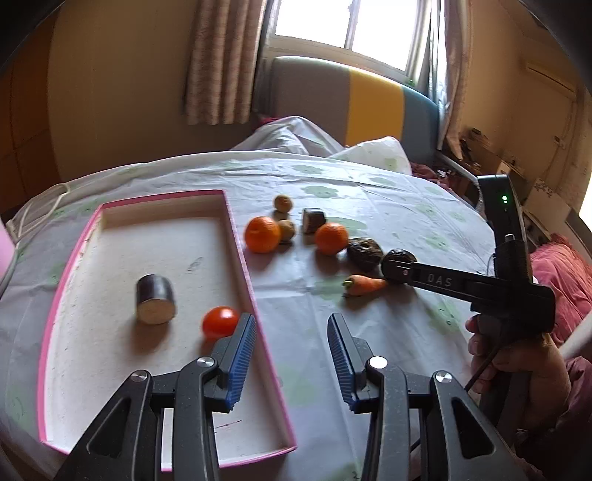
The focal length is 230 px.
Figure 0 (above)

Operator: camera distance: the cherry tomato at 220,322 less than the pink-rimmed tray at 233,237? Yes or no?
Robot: yes
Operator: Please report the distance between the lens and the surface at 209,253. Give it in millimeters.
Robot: 237 mm
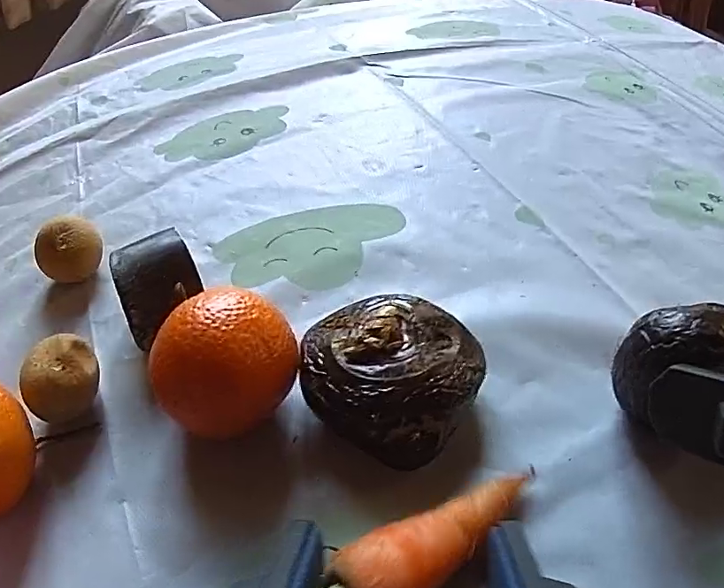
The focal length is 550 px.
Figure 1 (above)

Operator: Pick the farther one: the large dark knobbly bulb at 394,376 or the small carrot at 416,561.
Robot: the large dark knobbly bulb
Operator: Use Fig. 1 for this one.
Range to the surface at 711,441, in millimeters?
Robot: 97 mm
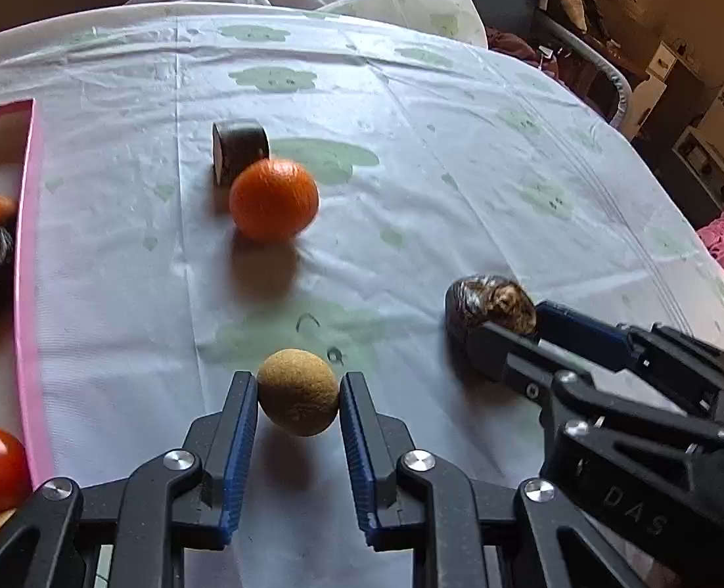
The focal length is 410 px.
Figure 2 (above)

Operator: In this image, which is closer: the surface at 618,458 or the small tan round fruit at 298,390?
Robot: the surface at 618,458
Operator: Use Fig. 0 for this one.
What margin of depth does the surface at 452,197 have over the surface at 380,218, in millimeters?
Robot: 174 mm
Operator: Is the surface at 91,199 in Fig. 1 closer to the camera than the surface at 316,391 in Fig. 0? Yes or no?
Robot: no
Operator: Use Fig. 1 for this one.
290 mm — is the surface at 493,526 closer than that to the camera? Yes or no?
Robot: yes
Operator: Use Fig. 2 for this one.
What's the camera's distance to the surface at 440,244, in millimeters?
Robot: 215 mm
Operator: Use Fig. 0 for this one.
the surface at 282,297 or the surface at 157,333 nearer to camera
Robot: the surface at 157,333
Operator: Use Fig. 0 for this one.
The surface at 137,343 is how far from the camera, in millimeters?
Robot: 146 mm
